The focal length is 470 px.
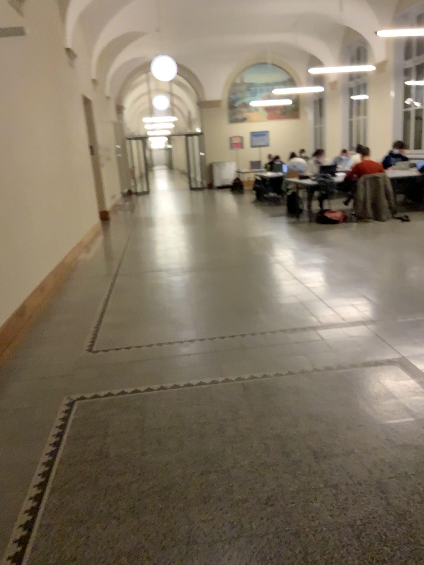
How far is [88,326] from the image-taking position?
413 centimetres

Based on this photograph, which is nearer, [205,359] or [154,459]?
[154,459]

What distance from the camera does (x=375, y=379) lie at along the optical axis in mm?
2889

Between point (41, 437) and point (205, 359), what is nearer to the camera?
point (41, 437)

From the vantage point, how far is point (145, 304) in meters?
4.60

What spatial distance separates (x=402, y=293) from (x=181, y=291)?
85.5 inches

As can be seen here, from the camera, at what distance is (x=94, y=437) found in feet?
8.13

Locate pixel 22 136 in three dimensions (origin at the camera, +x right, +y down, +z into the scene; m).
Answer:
(-1.71, -1.26, 4.27)

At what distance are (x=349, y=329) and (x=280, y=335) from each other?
55 centimetres

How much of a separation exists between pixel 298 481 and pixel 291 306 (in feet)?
7.79

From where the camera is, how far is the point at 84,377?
10.5 ft

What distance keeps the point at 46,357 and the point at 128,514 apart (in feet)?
6.21

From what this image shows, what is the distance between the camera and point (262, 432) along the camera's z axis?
2.42m

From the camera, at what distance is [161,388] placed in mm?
2969

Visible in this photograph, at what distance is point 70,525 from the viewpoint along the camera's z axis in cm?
190

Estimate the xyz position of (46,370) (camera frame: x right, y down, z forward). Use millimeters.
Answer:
(-1160, 666, 3332)

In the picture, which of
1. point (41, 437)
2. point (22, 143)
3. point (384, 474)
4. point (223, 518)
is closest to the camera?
point (223, 518)

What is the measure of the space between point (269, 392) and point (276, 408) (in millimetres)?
184

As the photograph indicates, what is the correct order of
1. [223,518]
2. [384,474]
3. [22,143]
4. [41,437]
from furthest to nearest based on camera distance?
1. [22,143]
2. [41,437]
3. [384,474]
4. [223,518]

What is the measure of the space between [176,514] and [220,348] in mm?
1659

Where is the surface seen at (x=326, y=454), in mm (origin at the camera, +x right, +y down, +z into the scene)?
(540, 832, 2205)

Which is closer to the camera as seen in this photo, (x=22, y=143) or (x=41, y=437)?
(x=41, y=437)

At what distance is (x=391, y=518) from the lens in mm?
1812
